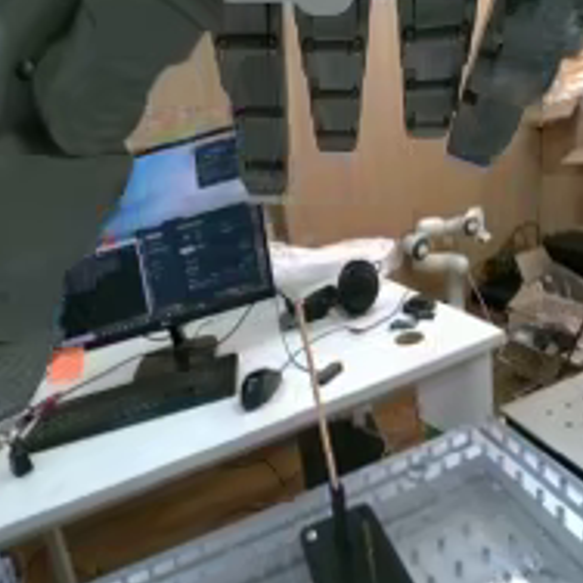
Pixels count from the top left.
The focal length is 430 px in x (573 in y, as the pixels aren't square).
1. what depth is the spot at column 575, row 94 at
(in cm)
~277.7cm
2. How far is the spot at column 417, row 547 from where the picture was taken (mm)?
~352mm
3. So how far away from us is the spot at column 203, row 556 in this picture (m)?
~0.401m
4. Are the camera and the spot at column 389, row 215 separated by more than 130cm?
yes
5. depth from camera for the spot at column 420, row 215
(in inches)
~112.4in
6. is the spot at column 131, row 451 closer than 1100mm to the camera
yes
